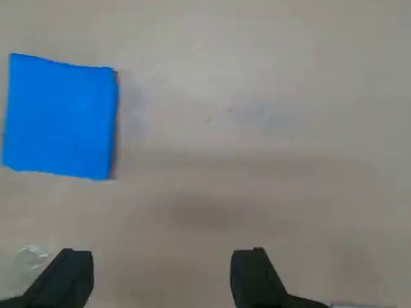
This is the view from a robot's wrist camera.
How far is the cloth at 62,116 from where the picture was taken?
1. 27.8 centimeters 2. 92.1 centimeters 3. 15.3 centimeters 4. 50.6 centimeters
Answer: 4
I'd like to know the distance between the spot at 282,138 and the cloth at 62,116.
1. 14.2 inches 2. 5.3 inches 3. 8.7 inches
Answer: 1
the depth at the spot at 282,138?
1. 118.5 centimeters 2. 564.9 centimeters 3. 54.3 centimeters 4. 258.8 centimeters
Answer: 3
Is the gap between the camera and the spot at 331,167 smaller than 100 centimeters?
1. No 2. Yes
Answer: 2
